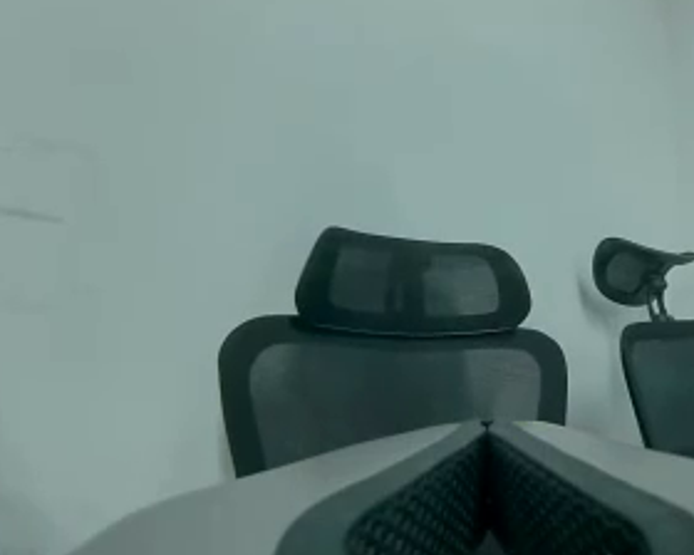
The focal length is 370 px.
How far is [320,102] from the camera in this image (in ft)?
2.082

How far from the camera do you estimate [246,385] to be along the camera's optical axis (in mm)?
489

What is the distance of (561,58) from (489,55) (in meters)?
0.248

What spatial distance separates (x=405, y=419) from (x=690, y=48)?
1.538 meters

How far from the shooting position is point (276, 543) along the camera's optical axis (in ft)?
0.213

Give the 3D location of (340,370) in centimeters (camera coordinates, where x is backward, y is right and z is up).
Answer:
(-51.3, -1.1, -12.4)

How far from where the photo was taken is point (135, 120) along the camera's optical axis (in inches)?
22.34

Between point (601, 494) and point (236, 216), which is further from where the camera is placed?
point (236, 216)

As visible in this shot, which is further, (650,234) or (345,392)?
(650,234)

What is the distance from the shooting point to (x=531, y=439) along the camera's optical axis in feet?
0.294

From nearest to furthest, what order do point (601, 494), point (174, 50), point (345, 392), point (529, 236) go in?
1. point (601, 494)
2. point (345, 392)
3. point (174, 50)
4. point (529, 236)

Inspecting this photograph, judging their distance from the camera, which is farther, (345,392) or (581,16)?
(581,16)

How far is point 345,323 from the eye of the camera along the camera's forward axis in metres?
0.525

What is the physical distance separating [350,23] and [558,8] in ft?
2.031

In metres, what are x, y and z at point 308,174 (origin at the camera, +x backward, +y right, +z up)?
(-0.638, -0.069, 0.171)

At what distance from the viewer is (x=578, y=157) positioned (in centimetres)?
77.8

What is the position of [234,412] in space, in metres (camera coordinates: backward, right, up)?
(-0.473, -0.143, -0.164)

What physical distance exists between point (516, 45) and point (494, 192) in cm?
38.4

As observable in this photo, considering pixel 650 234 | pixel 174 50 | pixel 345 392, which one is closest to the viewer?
pixel 345 392

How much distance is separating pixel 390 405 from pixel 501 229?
44.6 centimetres

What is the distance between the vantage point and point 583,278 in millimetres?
795

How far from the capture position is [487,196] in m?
0.719

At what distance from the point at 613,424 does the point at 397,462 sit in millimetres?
1100
